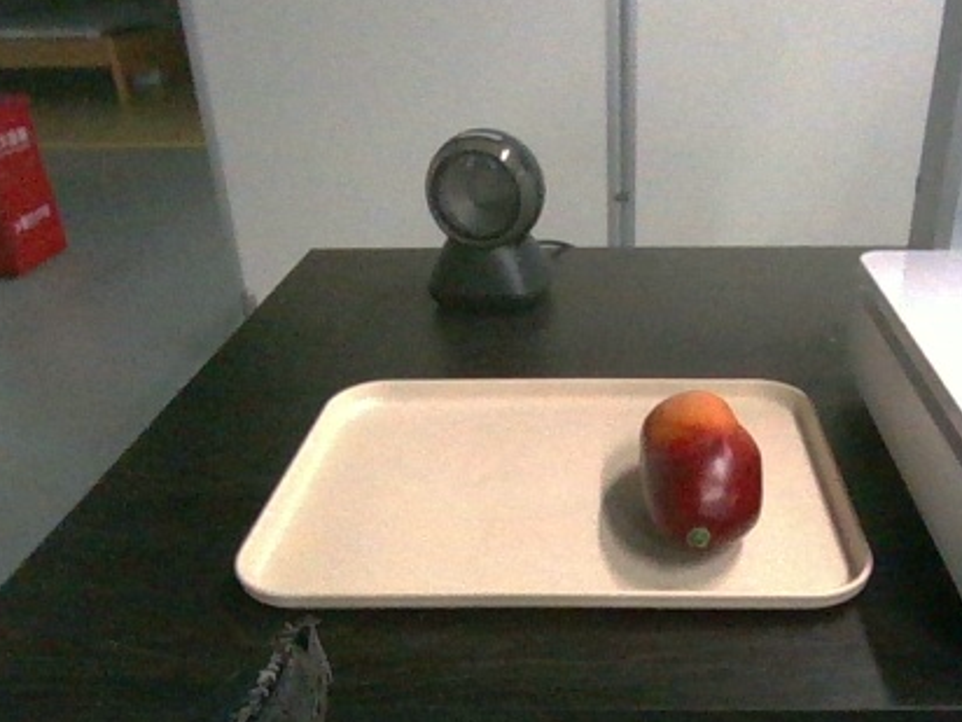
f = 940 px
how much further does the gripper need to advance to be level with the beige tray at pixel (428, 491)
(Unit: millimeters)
360 millimeters
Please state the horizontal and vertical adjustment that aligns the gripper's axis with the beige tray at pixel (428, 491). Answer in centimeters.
left by 11.3 centimeters, down by 21.0 centimeters
